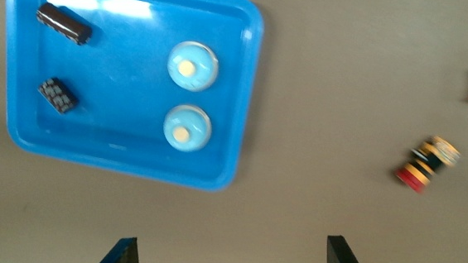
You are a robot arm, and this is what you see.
- Determine the left-right offset of the tray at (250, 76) from the fingertips.
- 0.9 centimetres to the right
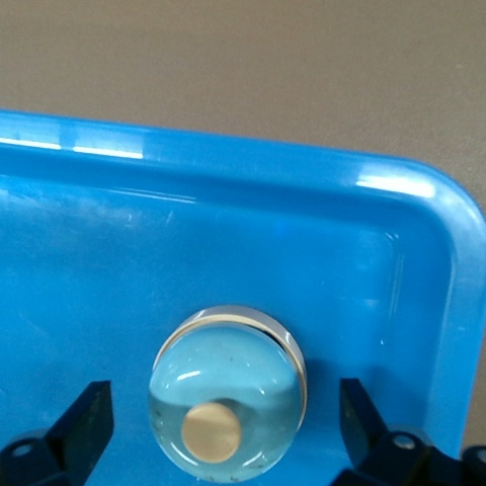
- Determine the left-right offset of the bell at (228, 375) from the fingertips.
- 0.3 centimetres to the right
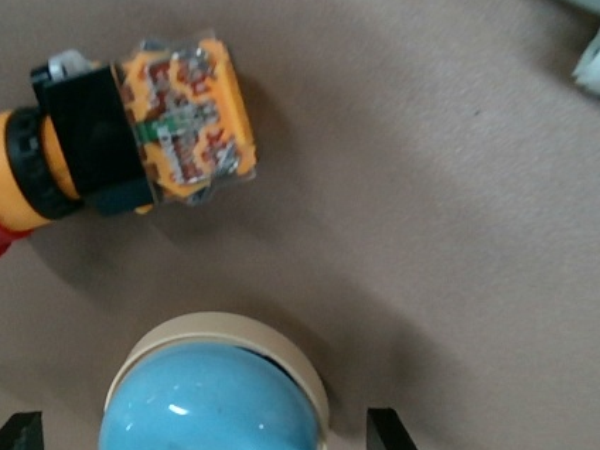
- Determine the left-right offset of the red-capped orange push-button switch at (68, 163) from the fingertips.
- 2.7 centimetres to the left
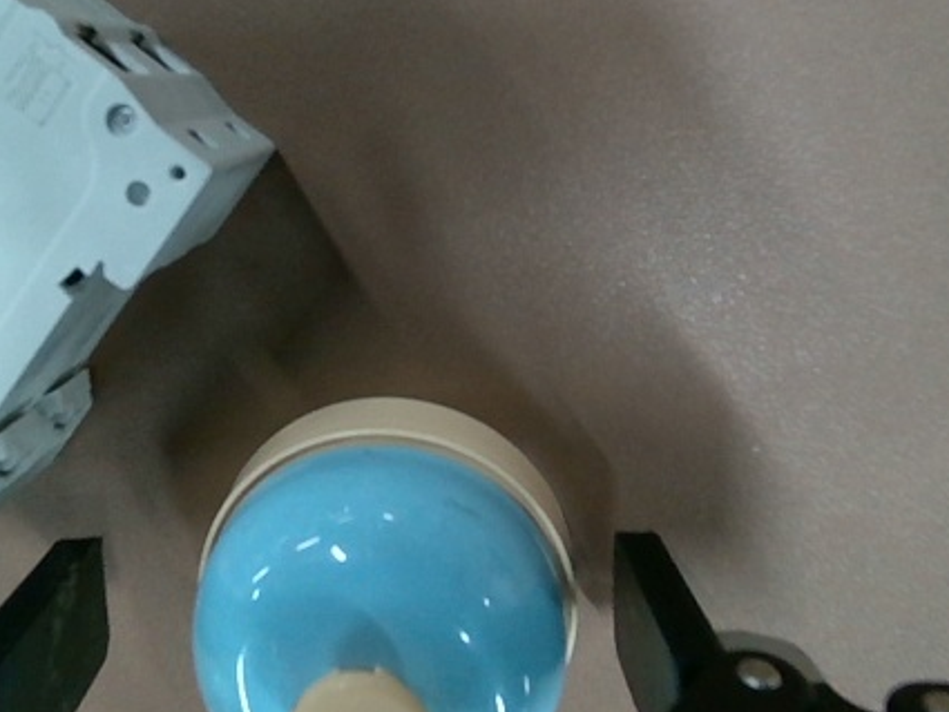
- Determine the left-right offset of the blue bell at (385, 601) from the fingertips.
- 0.6 centimetres to the right
